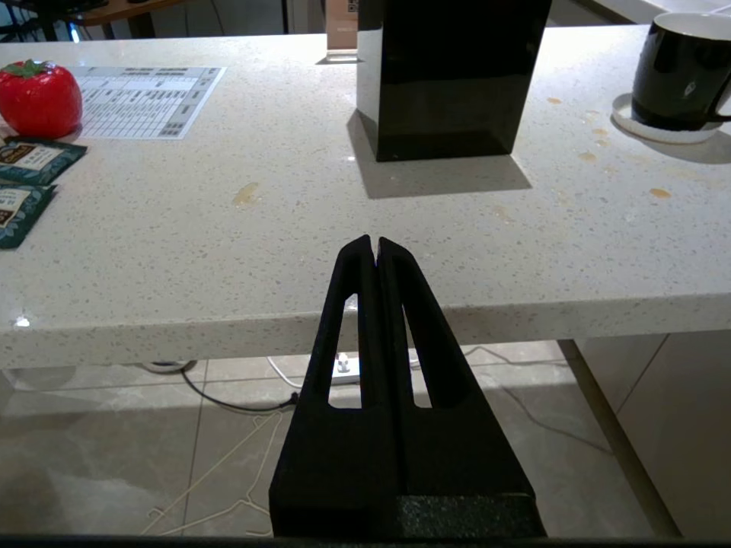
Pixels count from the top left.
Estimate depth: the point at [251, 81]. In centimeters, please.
62.4 cm
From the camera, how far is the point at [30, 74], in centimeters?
44.7 cm
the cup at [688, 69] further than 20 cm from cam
yes
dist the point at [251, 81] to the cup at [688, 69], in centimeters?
47.2 cm
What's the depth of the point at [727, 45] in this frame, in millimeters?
458 mm
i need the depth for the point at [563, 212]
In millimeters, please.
422 mm
